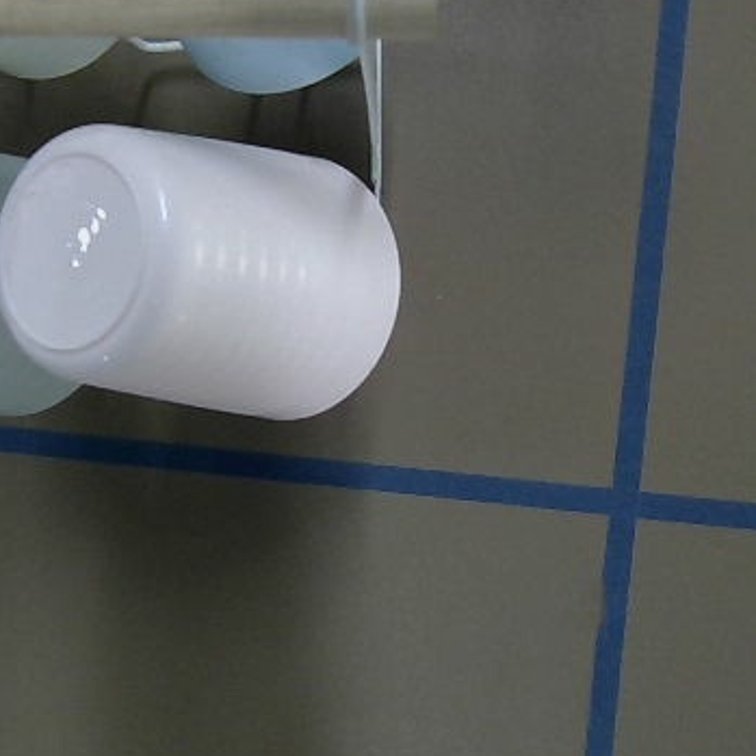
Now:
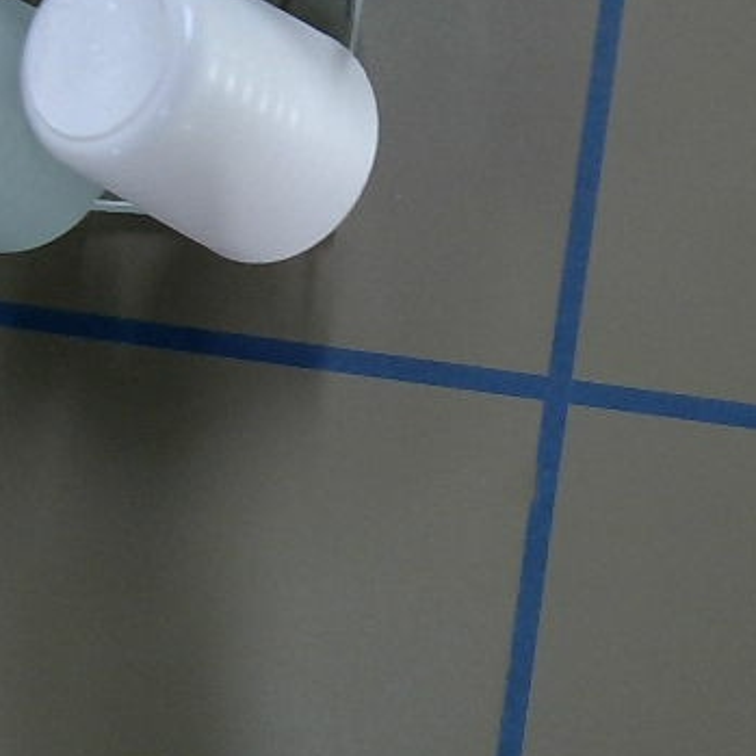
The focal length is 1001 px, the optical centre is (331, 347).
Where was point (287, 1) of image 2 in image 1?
[304, 99]
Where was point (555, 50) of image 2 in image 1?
[607, 126]
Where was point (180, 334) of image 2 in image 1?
[211, 457]
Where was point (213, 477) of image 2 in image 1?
[253, 609]
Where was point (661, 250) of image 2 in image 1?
[736, 342]
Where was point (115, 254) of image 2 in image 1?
hidden
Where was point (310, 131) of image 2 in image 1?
[320, 299]
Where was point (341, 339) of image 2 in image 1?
[386, 456]
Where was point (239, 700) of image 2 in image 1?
out of view
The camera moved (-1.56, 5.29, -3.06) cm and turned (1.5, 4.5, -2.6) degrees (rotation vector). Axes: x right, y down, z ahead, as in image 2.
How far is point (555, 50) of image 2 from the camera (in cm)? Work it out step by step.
Match in image 1: (607, 126)
Lens distortion: small
Without the rotation = (607, 126) rotated by (-1.5, -4.5, 2.6) degrees = (532, 168)
Disparity in y = 168 - 50 = 118 px
Pixels from centre = 168 - 347 = -179 px
Depth = (focal length * move down - pixels from centre * move ahead) / disparity = (1001 * 5.29 - (-179) * (-3.06)) / 118 = (5295.29 - 547.74) / 118 = 4747.55 / 118 = 40.2 cm
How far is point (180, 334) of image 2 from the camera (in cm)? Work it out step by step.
Match in image 1: (211, 457)
Lens distortion: small
Without the rotation = (211, 457) rotated by (-1.5, -4.5, 2.6) degrees = (124, 478)
Disparity in y = 478 - 334 = 144 px
Pixels from centre = 478 - 347 = 131 px
Depth = (focal length * move down - pixels from centre * move ahead) / disparity = (1001 * 5.29 - 131 * (-3.06)) / 144 = (5295.29 - (-400.86)) / 144 = 5696.15 / 144 = 39.6 cm
